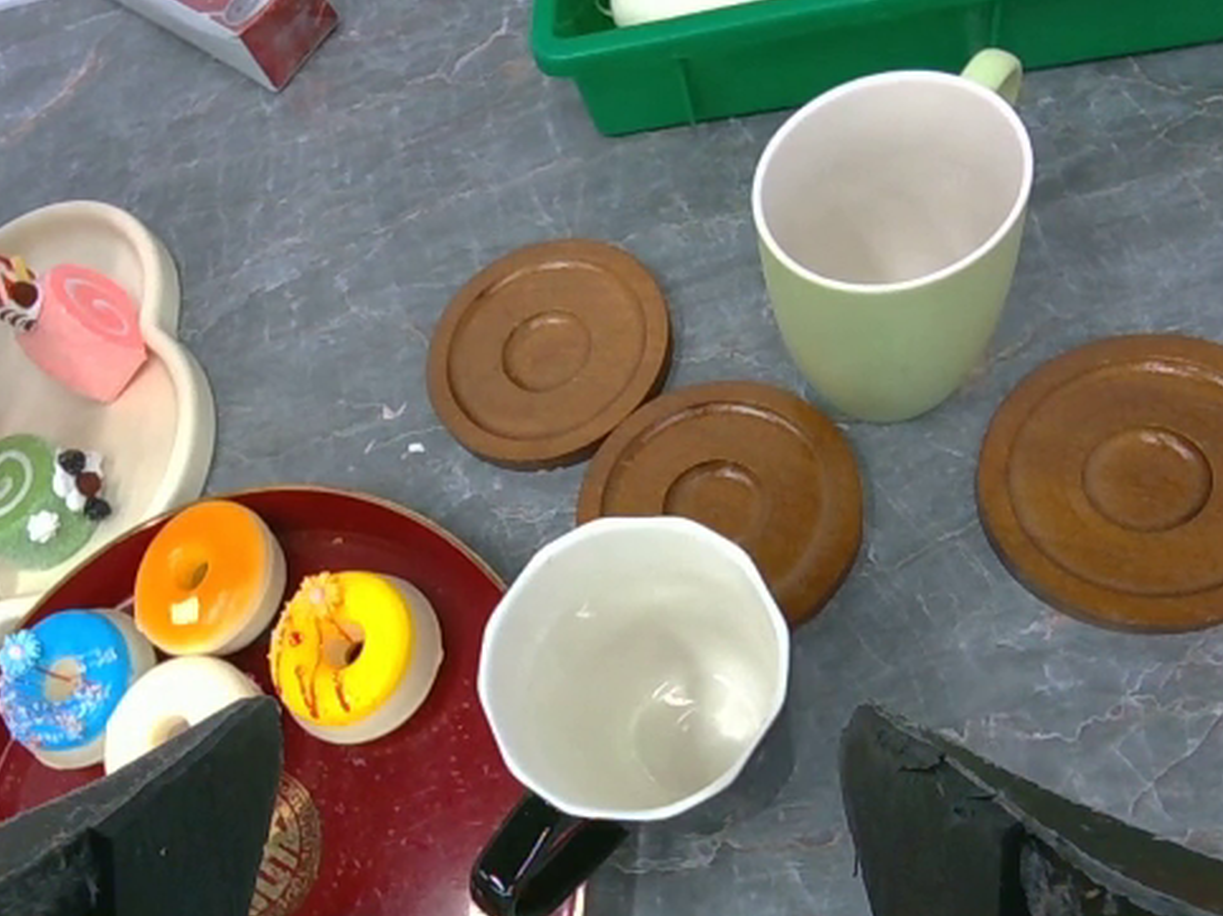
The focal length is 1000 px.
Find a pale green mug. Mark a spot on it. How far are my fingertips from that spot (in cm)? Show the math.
Where the fingertips would meet: at (555, 725), depth ≈ 14.9 cm
Pale green mug: at (891, 186), depth ≈ 34.2 cm
Forward = object depth - fingertip depth = 34.2 - 14.9 = 19.3 cm
Right of the fingertips ≈ 11.4 cm
Down from the fingertips ≈ -16.3 cm
Straight-line distance = √(forward² + right² + down²) = √(19.3² + 11.4² + (-16.3)²) = 27.7 cm
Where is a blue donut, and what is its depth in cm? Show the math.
Pixel: (79, 648)
Opposite edges: (65, 612), (65, 749)
Apparent size = 749 - 612 = 137 px
True size ≈ 5.9 cm
Depth = focal length · true size / apparent size = 1000 · 5.9 / 137 = 43.1 cm
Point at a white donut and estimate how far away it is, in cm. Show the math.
Pixel: (186, 691)
Opposite edges: (106, 734), (231, 666)
Apparent size = √((231 - 106)² + (734 - 666)²) = 142 px
True size ≈ 5.9 cm
Depth = focal length · true size / apparent size = 1000 · 5.9 / 142 = 41.5 cm
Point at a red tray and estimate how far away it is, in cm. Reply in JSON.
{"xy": [397, 825], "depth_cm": 38.2}
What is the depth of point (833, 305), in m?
0.30
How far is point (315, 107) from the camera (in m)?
0.54
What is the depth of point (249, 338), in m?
0.49
